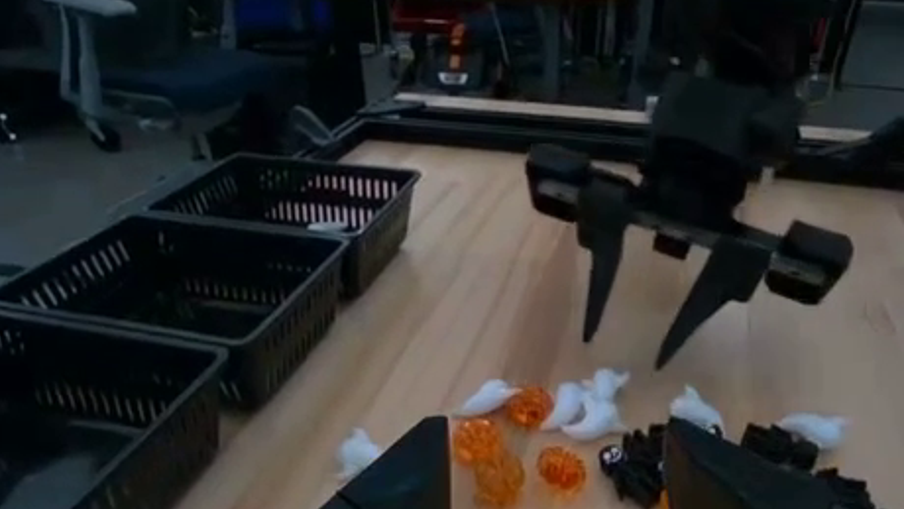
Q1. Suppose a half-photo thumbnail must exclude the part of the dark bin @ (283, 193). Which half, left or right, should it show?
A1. Right

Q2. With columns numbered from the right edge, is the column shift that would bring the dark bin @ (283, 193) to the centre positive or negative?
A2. Negative

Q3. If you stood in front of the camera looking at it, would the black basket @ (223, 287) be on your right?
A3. Yes

